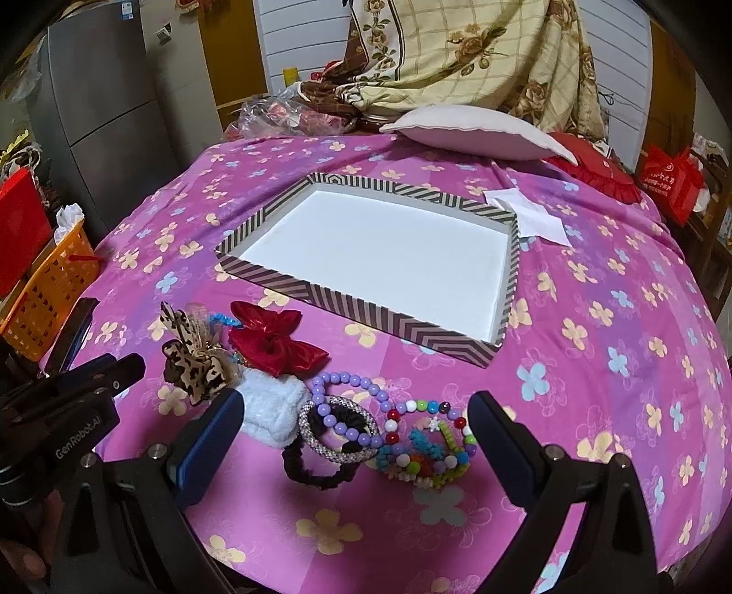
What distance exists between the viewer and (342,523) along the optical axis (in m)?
0.157

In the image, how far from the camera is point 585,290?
0.268 metres

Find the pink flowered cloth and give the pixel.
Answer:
[595, 256]

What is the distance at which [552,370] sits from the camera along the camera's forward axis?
0.211m

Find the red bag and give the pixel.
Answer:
(667, 182)

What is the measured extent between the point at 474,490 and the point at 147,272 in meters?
0.496

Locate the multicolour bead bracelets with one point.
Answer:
(426, 457)

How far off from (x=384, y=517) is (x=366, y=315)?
0.169 metres

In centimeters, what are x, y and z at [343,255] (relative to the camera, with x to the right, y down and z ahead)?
(-1.2, -6.8, 33.1)

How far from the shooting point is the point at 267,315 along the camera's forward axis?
257 millimetres

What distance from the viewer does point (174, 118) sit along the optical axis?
44.40 inches

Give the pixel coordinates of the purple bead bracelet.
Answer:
(347, 379)

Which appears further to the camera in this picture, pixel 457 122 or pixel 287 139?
pixel 287 139

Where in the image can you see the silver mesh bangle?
(319, 441)

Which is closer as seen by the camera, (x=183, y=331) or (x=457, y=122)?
(x=183, y=331)

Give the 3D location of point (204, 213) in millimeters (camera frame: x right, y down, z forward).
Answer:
(-285, -192, 461)

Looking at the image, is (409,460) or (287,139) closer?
(409,460)

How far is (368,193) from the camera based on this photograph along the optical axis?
408mm

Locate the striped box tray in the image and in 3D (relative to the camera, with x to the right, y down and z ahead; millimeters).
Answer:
(501, 328), at (127, 13, 215)

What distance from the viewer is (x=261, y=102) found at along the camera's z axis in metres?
0.745

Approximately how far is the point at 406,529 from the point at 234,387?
16.3 cm

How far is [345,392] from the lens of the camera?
22.5 cm

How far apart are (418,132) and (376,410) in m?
0.511
